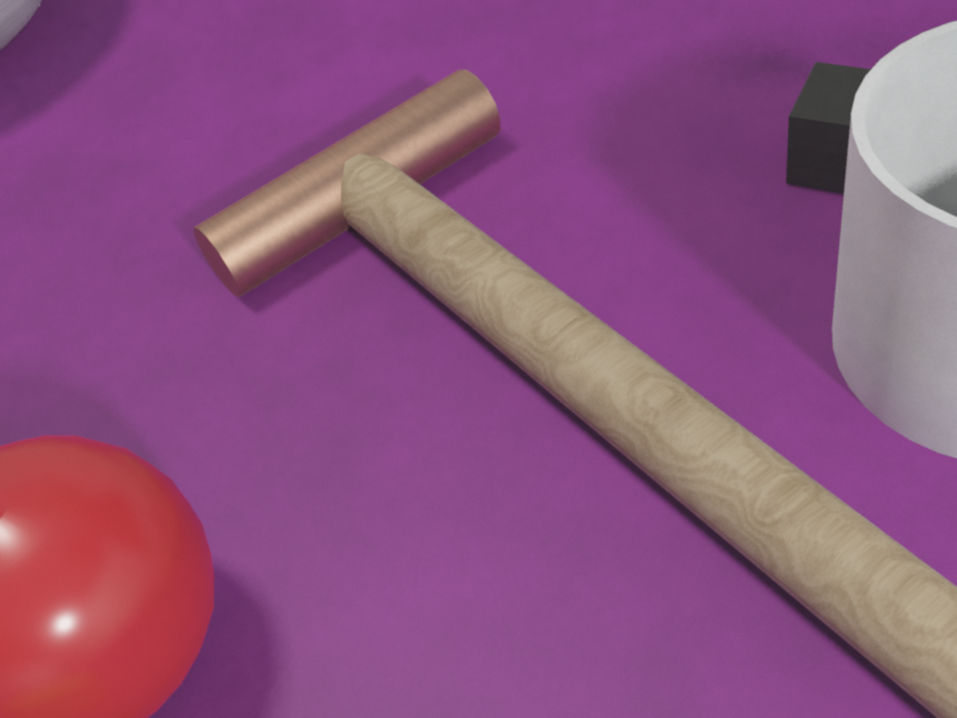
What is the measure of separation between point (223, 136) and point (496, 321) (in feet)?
0.575

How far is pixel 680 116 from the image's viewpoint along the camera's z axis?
411 millimetres

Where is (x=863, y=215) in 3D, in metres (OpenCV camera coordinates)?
(0.092, -0.034, 0.276)

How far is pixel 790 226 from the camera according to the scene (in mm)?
365

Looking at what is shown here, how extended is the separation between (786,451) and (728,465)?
0.037 m

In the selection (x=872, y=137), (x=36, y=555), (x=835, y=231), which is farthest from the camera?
(x=835, y=231)

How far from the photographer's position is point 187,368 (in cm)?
36.8

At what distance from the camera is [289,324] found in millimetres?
374

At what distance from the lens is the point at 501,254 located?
0.344m

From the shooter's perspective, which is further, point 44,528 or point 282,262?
point 282,262

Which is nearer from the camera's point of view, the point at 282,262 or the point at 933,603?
the point at 933,603

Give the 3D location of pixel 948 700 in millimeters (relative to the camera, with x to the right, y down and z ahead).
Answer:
(98, 71, 240)

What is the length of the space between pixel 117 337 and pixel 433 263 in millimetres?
113

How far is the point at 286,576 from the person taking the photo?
30.9 centimetres

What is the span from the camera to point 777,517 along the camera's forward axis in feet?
0.881

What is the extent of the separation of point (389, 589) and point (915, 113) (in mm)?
189

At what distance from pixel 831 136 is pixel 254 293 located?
192 millimetres

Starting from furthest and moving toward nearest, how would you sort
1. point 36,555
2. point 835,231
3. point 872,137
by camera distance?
point 835,231
point 872,137
point 36,555

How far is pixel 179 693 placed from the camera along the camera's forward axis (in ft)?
0.956

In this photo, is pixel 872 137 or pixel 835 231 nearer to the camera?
pixel 872 137

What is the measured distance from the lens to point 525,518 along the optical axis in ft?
1.014

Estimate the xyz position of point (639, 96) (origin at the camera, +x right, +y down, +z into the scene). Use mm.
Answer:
(59, -96, 423)

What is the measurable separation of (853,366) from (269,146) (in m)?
0.237
